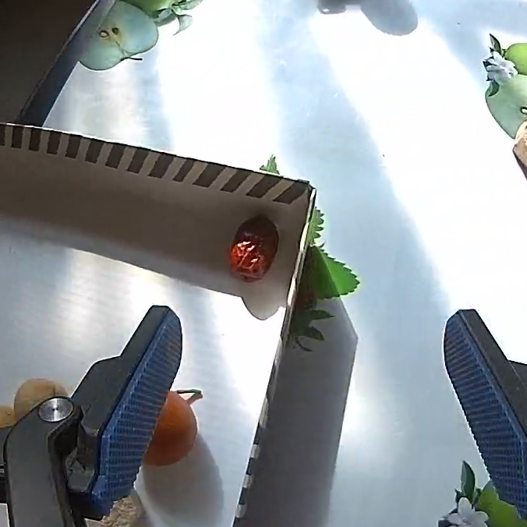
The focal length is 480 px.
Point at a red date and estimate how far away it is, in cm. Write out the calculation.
Location: (252, 248)
Opposite edges: (240, 277), (268, 217)
Size in the image = √((268 - 240)² + (277 - 217)²) = 66 px
Physical size ≈ 2.9 cm
Depth = focal length × physical size / size in the image = 480 × 2.9 / 66 = 21.1 cm
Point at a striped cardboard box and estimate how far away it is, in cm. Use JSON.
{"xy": [129, 160], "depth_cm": 20.7}
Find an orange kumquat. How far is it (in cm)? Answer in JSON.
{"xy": [171, 430], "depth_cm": 15.5}
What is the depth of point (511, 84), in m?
0.272
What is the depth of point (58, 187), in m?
0.228
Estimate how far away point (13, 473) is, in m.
0.057
